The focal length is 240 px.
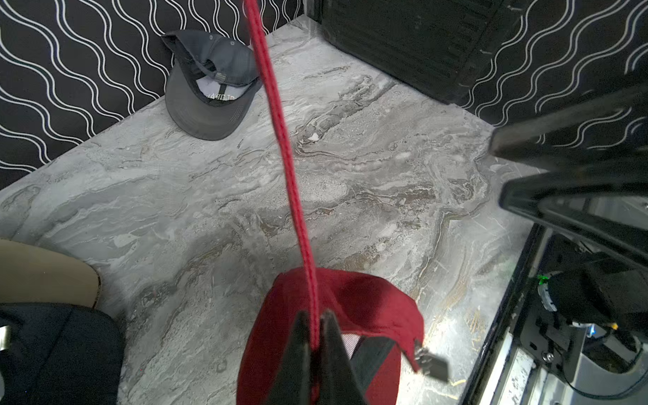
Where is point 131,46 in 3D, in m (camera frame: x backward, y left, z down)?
(-0.415, 0.356, -0.270)

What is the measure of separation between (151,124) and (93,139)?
0.10 meters

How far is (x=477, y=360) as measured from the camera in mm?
334

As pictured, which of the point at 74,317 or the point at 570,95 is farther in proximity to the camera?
the point at 570,95

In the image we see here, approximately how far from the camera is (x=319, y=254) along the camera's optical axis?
37.4cm

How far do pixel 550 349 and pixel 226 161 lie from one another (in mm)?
555

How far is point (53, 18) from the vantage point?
0.33 m

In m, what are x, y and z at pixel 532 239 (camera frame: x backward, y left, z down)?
(-0.412, -0.351, 0.057)

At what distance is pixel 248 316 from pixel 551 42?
64.8 cm

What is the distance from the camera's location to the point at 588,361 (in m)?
0.34

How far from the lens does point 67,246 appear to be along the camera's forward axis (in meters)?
0.35

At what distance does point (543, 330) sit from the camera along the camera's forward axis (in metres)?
0.34

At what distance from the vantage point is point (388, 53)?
0.52 meters

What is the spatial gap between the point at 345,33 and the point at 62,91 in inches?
21.93

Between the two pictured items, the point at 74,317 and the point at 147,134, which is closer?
the point at 74,317

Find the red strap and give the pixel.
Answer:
[277, 120]

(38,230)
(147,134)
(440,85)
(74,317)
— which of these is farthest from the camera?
(440,85)

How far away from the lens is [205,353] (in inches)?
12.20

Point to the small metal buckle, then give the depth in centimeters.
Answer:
(429,361), 32.3 centimeters
